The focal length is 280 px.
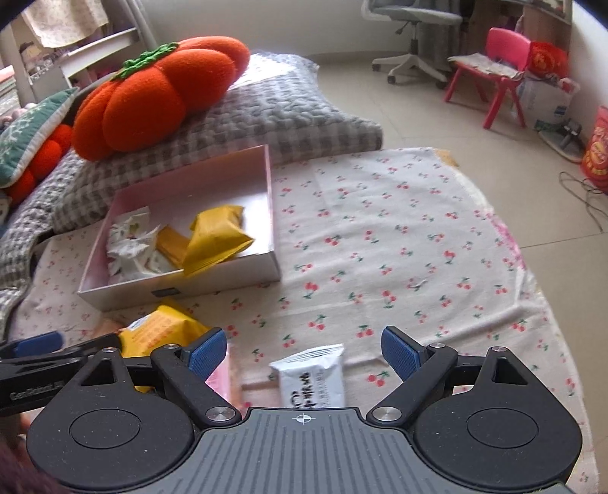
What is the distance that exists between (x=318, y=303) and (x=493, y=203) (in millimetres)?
744

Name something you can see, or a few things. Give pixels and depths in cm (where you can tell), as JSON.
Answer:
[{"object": "yellow packet", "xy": [160, 331]}, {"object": "white packet", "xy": [314, 376], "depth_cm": 19.8}, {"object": "pink chair", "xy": [509, 48]}, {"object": "pink packet", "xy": [220, 376]}, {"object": "pink box", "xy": [190, 283], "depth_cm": 25.7}]

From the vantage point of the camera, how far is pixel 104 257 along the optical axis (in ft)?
0.994

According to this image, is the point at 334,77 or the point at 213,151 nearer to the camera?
the point at 213,151

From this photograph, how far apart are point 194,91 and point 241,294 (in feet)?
0.972

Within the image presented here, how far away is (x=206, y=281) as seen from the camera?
0.846 feet

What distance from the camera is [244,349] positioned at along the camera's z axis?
9.20 inches

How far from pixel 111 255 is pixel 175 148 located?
19.6 centimetres

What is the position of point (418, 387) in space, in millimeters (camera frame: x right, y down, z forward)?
(30, 33, 67)

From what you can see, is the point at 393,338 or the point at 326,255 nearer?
the point at 393,338

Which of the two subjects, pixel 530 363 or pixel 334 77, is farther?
pixel 334 77

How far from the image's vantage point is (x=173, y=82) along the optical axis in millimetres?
309

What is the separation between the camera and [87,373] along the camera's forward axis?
0.214 ft

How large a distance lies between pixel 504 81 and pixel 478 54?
327 millimetres

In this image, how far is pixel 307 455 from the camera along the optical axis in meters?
0.045

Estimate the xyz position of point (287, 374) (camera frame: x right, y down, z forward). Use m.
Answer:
(-0.013, 0.083, 0.201)

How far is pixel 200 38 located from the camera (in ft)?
1.192

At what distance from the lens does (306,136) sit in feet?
1.226
